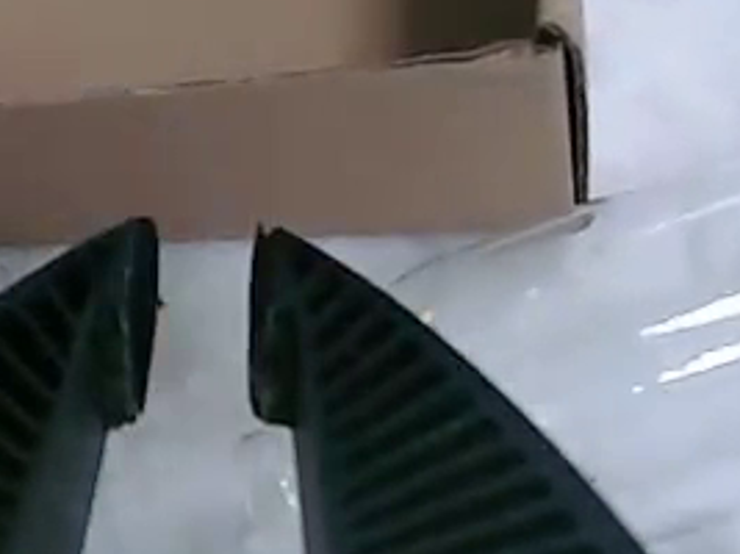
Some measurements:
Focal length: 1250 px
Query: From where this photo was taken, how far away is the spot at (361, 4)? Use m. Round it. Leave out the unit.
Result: 0.23
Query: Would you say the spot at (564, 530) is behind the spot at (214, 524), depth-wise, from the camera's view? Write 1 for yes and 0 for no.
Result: 0
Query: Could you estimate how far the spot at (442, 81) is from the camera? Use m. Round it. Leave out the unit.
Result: 0.16
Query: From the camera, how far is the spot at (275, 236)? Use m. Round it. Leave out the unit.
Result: 0.14
